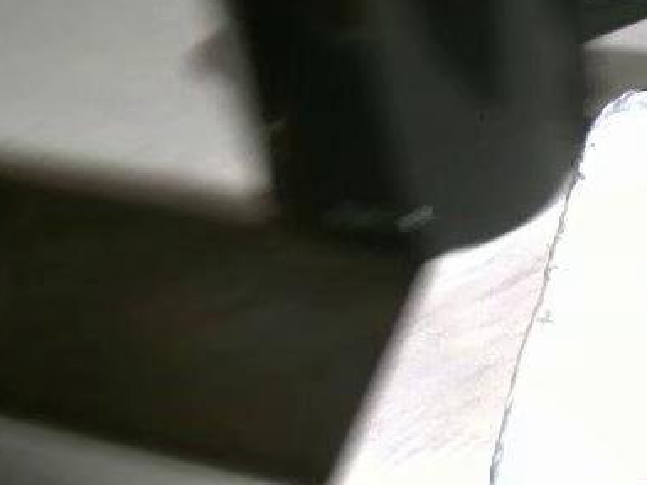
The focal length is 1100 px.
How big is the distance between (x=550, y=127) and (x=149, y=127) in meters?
0.182

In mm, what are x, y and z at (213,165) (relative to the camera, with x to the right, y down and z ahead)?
(-44, -32, 475)

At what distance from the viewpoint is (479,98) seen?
378mm

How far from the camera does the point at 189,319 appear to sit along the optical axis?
53.8 centimetres

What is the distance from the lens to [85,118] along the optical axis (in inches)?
19.97

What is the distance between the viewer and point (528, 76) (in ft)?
1.249

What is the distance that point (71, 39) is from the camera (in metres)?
0.549

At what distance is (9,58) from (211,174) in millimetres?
134

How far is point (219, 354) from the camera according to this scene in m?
0.549

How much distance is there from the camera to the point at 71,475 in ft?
2.122

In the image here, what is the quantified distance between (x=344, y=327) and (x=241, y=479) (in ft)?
0.539

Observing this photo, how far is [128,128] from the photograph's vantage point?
50.0 centimetres

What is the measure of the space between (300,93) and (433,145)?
1.92 inches

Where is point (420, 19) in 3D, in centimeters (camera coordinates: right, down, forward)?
(3.1, -7.2, 35.3)

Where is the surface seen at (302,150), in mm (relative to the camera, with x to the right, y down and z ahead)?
(-7, -33, 404)

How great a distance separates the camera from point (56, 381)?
0.627 metres
